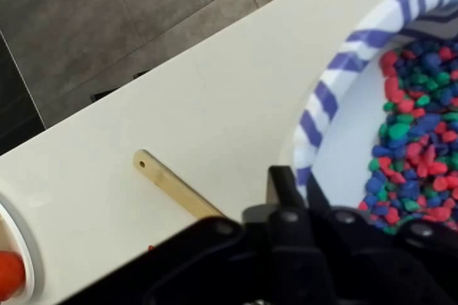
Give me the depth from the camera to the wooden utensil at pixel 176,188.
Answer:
50.6 centimeters
